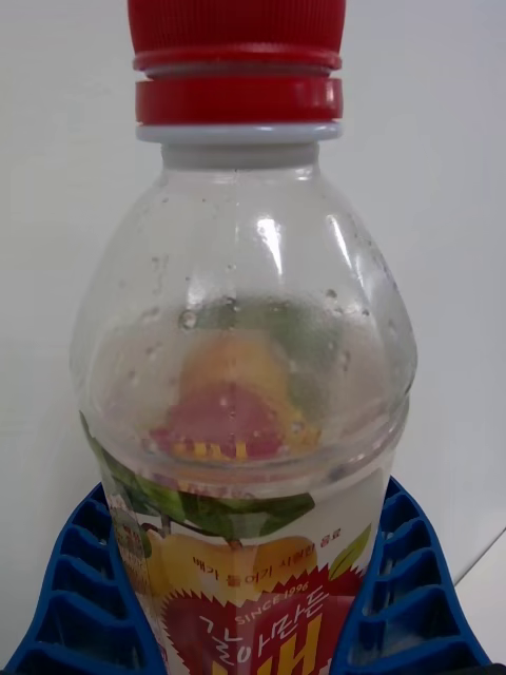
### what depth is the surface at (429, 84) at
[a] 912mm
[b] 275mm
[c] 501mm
b

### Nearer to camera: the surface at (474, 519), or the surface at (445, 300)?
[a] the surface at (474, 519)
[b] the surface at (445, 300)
b

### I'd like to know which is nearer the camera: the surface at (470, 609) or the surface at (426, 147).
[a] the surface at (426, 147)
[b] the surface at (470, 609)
a

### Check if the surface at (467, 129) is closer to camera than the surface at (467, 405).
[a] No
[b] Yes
b

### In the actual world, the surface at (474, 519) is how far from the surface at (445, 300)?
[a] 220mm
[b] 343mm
b

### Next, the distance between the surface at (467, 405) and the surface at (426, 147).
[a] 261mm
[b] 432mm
a

